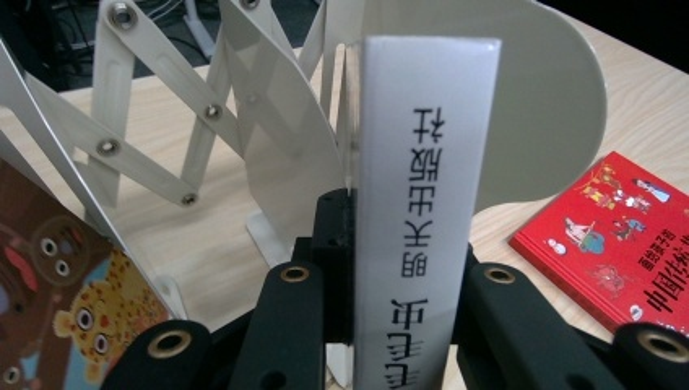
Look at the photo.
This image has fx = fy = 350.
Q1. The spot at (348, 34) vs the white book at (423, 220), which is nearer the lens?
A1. The white book at (423, 220)

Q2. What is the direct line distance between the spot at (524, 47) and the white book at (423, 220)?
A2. About 10.0 cm

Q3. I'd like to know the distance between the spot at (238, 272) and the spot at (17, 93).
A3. About 14.5 cm

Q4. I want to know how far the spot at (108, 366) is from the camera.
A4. About 14.4 cm

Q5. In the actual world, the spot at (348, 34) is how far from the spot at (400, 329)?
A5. About 16.9 cm

